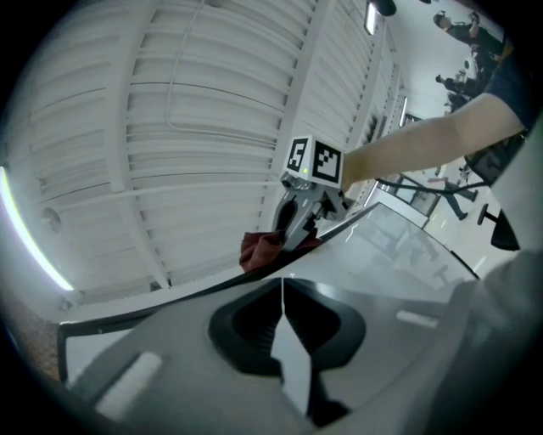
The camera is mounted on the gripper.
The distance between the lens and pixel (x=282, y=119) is 1148 mm.
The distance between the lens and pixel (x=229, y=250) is 1791 mm.
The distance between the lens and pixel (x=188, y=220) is 1188 mm.
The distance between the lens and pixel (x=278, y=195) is 1541 mm.
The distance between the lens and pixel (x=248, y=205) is 1562 mm.
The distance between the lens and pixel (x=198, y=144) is 885 mm.
